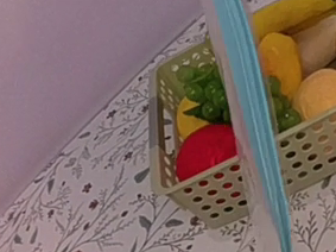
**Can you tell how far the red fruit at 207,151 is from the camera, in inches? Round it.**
Around 14 inches.

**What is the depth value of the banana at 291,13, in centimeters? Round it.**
Around 38 centimeters.

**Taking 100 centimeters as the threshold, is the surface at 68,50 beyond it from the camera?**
No.

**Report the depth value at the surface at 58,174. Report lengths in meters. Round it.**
Around 0.63 meters.

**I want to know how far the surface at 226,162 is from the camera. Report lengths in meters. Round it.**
Around 0.31 meters.

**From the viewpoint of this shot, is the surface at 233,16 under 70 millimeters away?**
No.

